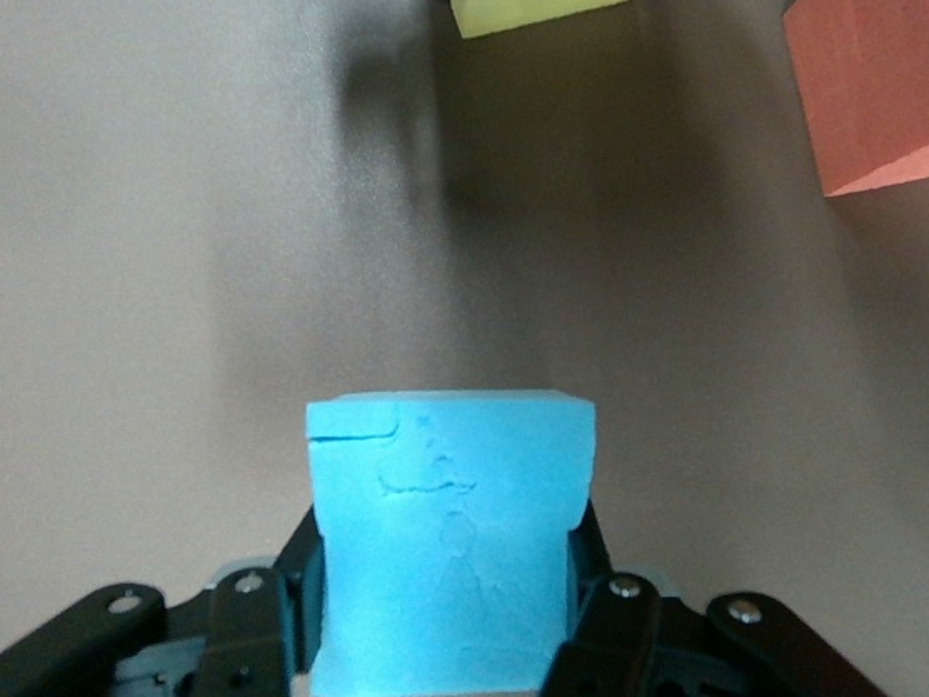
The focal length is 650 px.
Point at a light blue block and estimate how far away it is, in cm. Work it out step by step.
Position in the image: (452, 492)
Opposite edges: (326, 545), (566, 541)
Apparent size = √((566 - 326)² + (545 - 541)²) = 240 px
Actual size ≈ 4.9 cm
Depth = focal length × actual size / apparent size = 650 × 4.9 / 240 = 13.3 cm
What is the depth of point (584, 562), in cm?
12.6
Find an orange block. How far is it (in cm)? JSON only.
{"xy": [906, 34], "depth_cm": 16.1}
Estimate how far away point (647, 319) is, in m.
0.199
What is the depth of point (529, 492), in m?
0.135
